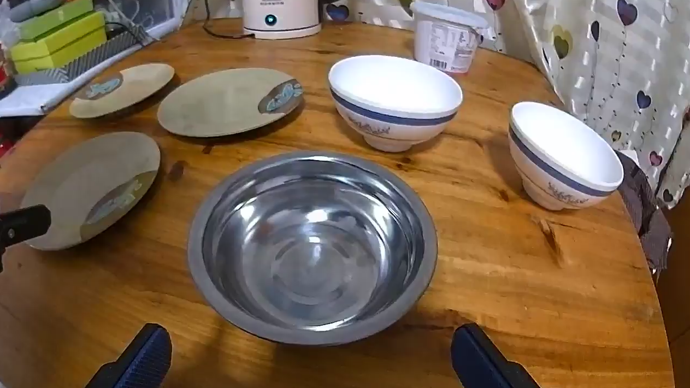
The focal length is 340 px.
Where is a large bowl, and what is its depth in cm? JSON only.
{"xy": [307, 246], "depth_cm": 20.5}
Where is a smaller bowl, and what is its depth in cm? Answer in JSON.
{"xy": [571, 147], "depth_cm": 22.9}
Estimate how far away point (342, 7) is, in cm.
58.0
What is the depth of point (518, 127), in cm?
20.7
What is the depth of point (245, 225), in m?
0.20
